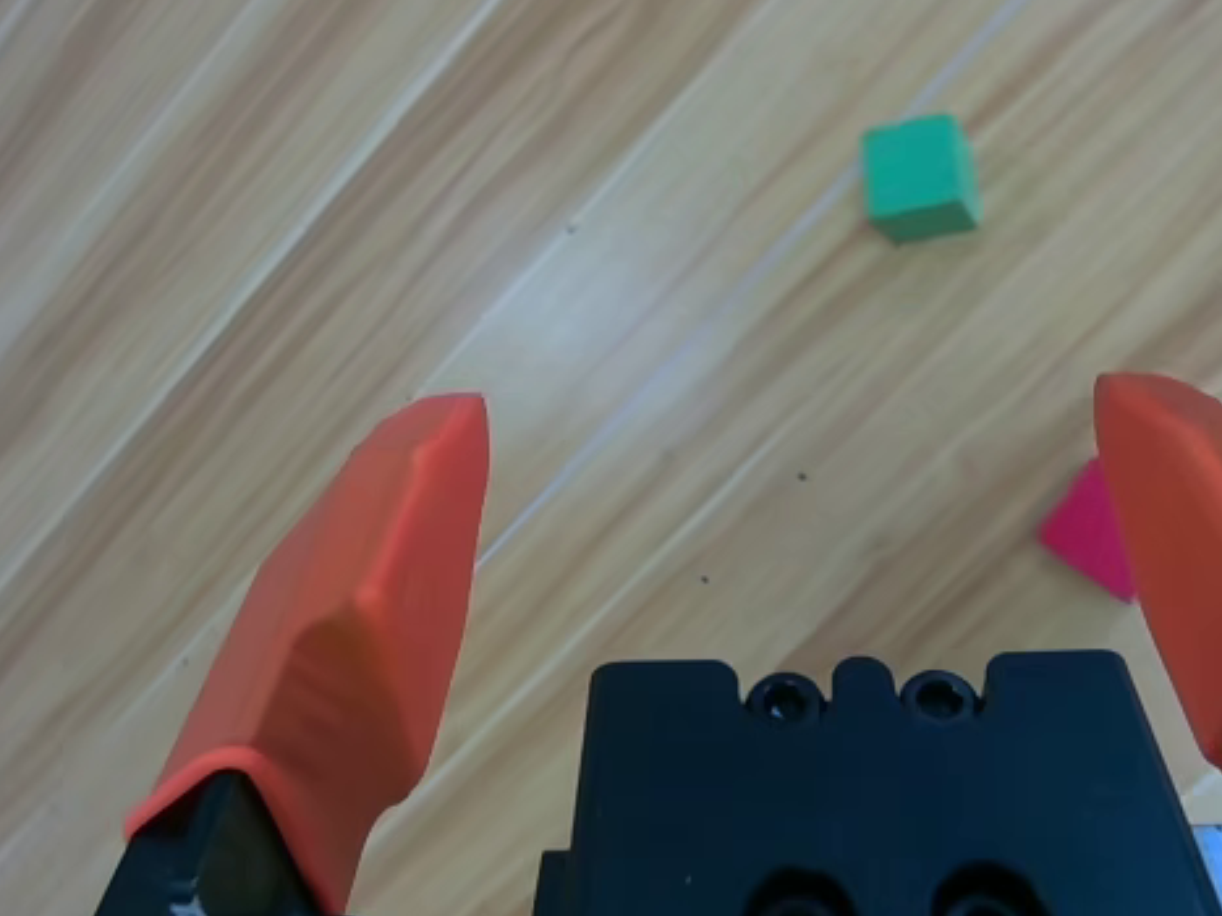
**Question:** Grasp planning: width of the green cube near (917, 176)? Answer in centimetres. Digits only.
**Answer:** 4.7

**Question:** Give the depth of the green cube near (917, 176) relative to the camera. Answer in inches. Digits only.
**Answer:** 17.0

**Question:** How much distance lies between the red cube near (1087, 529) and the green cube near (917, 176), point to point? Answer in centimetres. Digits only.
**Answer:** 15.8

